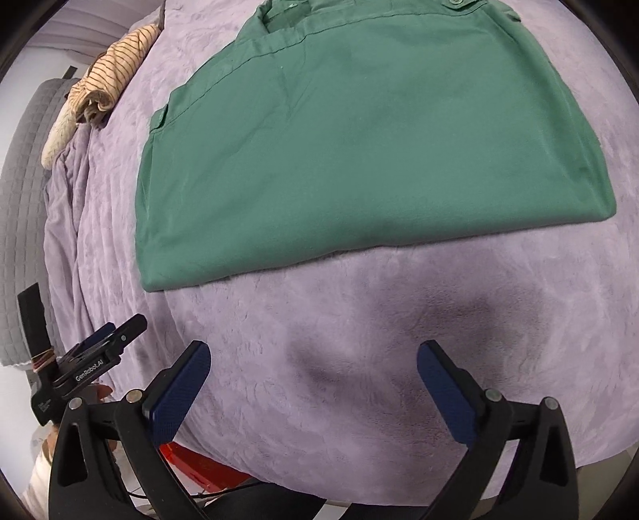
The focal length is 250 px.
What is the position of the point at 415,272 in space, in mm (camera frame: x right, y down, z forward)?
(63, 1, 142)

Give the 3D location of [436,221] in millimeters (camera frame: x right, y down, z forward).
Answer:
(72, -29, 129)

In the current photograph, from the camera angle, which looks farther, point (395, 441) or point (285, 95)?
point (285, 95)

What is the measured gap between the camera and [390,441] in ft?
0.474

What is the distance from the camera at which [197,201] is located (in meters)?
0.223

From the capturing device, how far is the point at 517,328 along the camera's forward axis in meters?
0.120

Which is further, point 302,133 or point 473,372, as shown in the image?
point 302,133

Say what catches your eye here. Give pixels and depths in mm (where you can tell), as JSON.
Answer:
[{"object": "striped beige cloth", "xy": [108, 76]}, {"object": "grey quilted panel", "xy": [20, 208]}, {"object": "green garment", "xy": [360, 140], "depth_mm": 148}]

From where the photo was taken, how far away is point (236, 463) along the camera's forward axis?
22.7 centimetres

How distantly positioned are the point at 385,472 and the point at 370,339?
12.6 cm

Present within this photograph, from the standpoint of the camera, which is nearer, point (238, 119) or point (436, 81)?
point (436, 81)

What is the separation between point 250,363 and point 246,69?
1.002 ft

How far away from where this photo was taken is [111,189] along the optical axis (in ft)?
1.222

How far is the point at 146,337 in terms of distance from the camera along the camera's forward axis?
0.293 m

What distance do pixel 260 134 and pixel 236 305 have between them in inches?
5.99

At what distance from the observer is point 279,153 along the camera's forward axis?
6.91 inches

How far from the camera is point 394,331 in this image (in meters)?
0.142

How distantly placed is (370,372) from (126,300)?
39.2 centimetres
